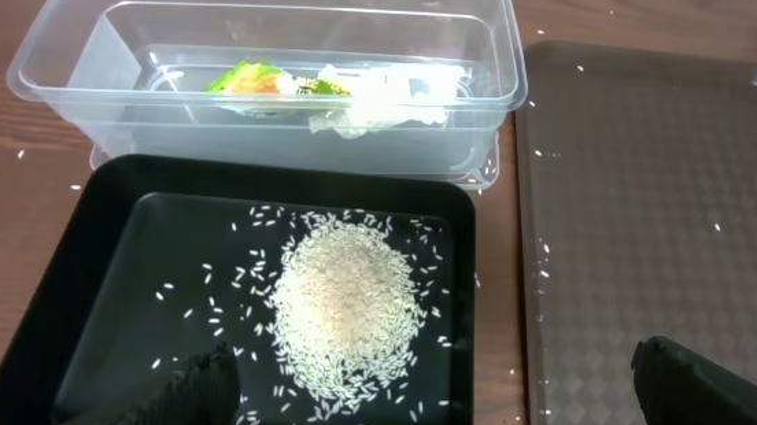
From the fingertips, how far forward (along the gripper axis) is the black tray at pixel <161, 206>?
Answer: 0.24 meters
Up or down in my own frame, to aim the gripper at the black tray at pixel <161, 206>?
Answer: down
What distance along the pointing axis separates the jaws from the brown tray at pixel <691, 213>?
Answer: 0.27 meters
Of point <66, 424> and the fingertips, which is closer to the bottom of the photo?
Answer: point <66, 424>
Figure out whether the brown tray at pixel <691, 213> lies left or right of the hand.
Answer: right
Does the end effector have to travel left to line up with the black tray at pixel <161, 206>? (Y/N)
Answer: Y
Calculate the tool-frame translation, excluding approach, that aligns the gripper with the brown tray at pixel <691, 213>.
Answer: right: 0.22 meters, then down: 0.10 meters
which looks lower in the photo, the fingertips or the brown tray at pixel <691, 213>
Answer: the fingertips
